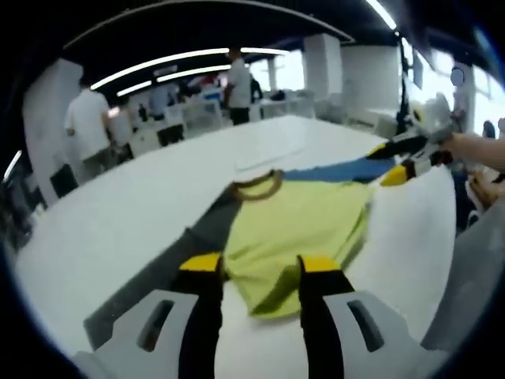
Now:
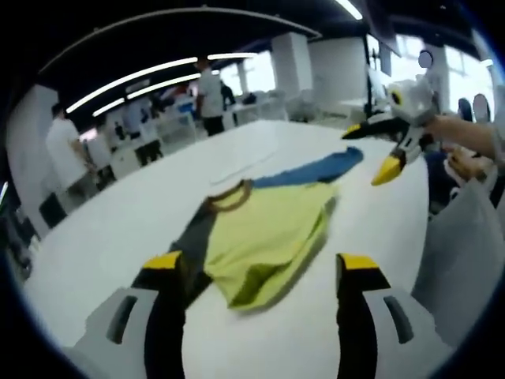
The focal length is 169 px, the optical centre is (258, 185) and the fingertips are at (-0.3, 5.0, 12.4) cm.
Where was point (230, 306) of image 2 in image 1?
[251, 314]
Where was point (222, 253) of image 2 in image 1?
[248, 246]
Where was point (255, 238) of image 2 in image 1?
[286, 233]
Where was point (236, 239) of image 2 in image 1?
[264, 232]
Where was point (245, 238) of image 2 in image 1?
[274, 232]
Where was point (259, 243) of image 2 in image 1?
[293, 239]
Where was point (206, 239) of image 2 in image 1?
[228, 228]
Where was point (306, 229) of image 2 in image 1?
[345, 229]
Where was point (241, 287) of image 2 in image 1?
[270, 291]
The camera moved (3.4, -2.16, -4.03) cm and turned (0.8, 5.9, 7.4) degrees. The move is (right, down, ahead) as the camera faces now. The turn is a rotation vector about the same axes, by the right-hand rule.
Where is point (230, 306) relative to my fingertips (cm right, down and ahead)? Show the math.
Match in image 1: (251, 314)
Lens distortion: too large to triangulate
Depth by eye ≈ 18.1 cm
Right of the camera ≈ -3.9 cm
Down from the camera ≈ 16.3 cm
From the fingertips = (right, down, depth) − fingertips = (-3.9, 16.3, 18.1) − (-0.3, 5.0, 12.4) = (-3.6, 11.3, 5.7) cm
Between the fingers? no
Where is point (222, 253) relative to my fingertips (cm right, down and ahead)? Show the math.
Match in image 1: (248, 246)
Lens distortion: too large to triangulate
Depth by eye ≈ 27.8 cm
Right of the camera ≈ -6.6 cm
Down from the camera ≈ 12.1 cm
From the fingertips = (right, down, depth) − fingertips = (-6.6, 12.1, 27.8) − (-0.3, 5.0, 12.4) = (-6.3, 7.1, 15.4) cm
Between the fingers? no
